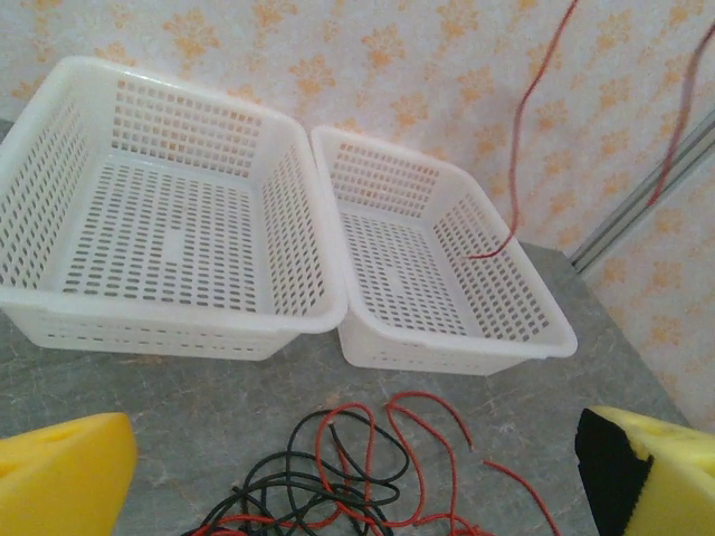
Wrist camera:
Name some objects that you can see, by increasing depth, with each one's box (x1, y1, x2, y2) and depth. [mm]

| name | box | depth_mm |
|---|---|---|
| black cable | [182, 410, 410, 536] | 329 |
| white plastic basket | [0, 58, 346, 360] | 476 |
| red wire | [648, 21, 715, 207] | 653 |
| white plastic basket | [312, 126, 576, 375] | 687 |

